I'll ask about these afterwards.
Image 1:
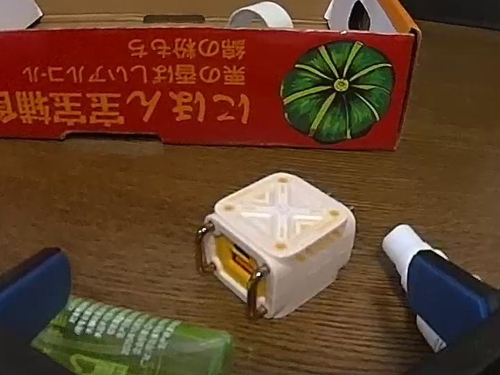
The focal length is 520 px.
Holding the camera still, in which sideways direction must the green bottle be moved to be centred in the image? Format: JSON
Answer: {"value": "right"}
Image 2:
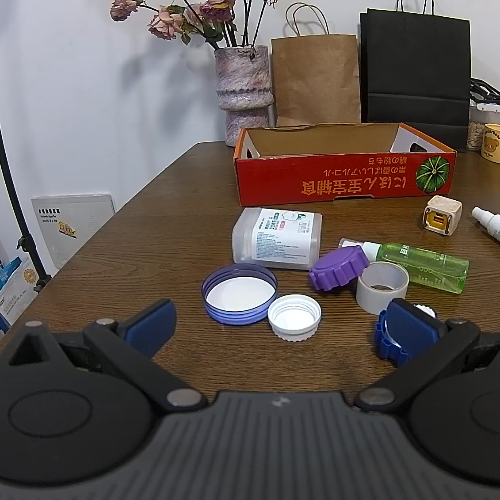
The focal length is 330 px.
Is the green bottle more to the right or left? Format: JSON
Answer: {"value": "right"}
